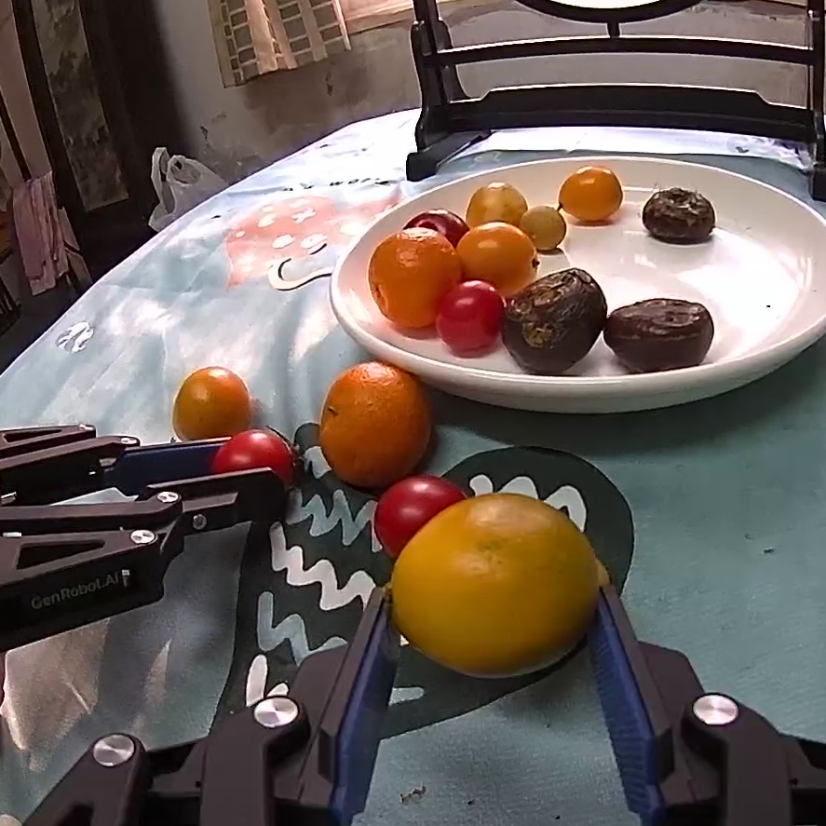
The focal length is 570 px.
Along the camera's viewing axis, the big orange at pixel (373,419) is 190 mm out.
For the big orange at pixel (373,419), the width is 40 mm.
As far as I can tell, the red tomato at pixel (414,499) is 172 mm from the camera.
From the lens, the white plate is about 260 mm away.
